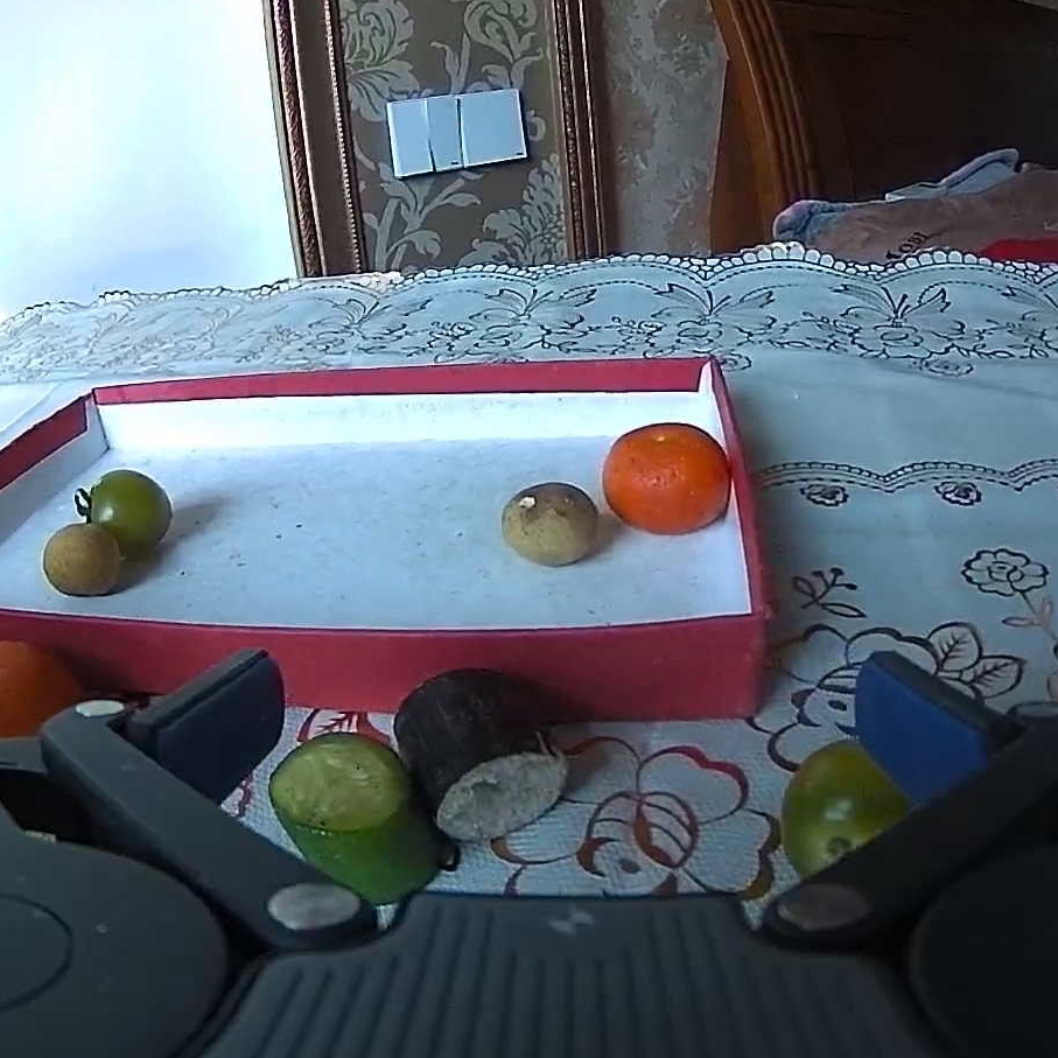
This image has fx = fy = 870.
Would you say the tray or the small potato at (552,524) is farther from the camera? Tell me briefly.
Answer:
Looks like the tray.
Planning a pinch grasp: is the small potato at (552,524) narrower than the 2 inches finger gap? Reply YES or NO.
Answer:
YES
